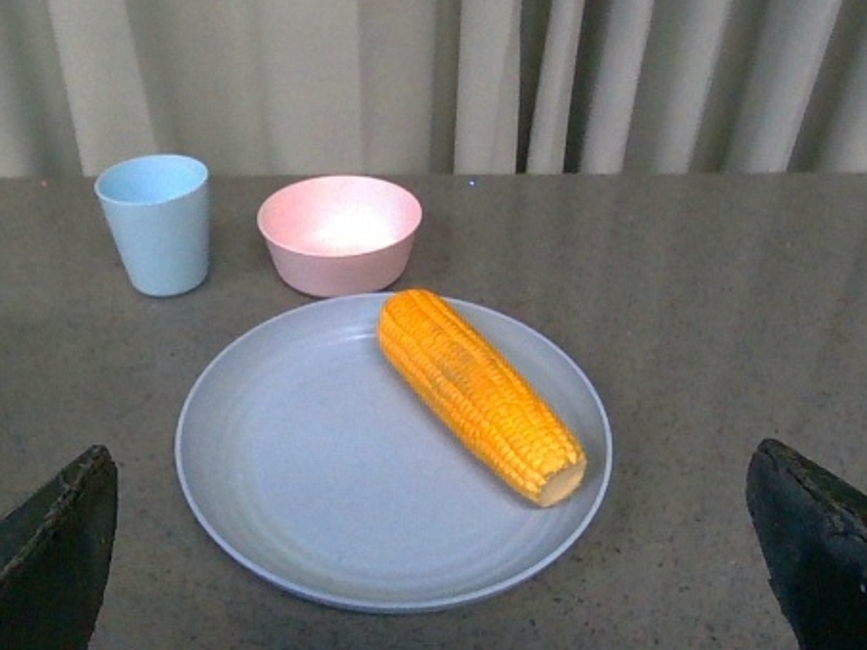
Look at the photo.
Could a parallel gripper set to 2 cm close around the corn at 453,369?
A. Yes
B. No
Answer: B. No
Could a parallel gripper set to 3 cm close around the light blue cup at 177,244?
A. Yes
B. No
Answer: B. No
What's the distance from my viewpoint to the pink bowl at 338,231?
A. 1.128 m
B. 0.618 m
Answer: B. 0.618 m
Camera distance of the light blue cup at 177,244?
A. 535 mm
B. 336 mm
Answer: A. 535 mm
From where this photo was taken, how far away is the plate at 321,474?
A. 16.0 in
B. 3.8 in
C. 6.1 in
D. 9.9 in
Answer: A. 16.0 in
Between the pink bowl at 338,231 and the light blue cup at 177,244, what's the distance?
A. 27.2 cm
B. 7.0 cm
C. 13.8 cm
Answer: C. 13.8 cm
